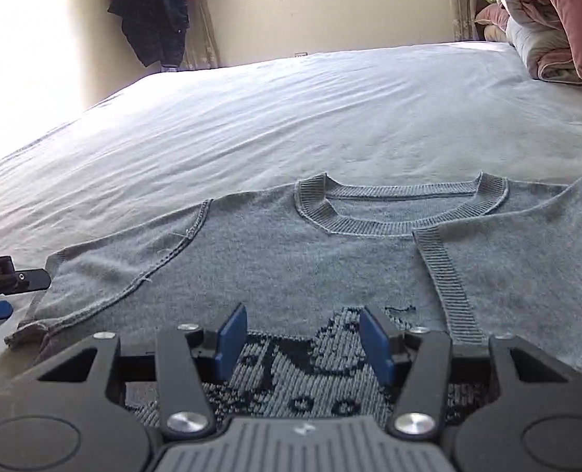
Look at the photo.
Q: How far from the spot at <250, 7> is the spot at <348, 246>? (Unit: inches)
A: About 97.6 in
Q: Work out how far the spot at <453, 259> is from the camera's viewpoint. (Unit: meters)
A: About 0.248 m
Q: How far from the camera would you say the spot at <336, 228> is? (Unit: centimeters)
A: About 31.7 cm
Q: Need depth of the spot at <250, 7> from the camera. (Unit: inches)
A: About 87.7 in
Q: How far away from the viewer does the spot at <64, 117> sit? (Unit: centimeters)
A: About 180.6 cm
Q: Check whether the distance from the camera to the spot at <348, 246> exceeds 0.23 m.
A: Yes
